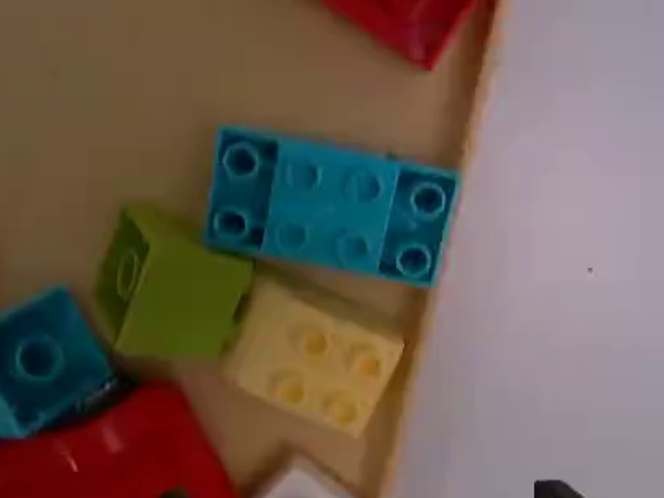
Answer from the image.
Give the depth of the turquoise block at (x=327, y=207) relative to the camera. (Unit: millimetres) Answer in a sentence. Measured from the camera, the turquoise block at (x=327, y=207) is 170 millimetres away.
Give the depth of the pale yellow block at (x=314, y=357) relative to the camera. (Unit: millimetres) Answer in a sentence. Measured from the camera, the pale yellow block at (x=314, y=357) is 181 millimetres away.
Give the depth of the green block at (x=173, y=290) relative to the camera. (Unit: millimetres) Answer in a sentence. Measured from the camera, the green block at (x=173, y=290) is 171 millimetres away.
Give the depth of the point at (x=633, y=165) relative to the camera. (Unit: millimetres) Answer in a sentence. Measured from the camera, the point at (x=633, y=165) is 186 millimetres away.
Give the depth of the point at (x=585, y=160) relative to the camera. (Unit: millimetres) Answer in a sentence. Measured from the camera, the point at (x=585, y=160) is 186 millimetres away.
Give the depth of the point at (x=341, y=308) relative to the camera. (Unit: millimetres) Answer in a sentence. Measured from the camera, the point at (x=341, y=308) is 186 millimetres away.
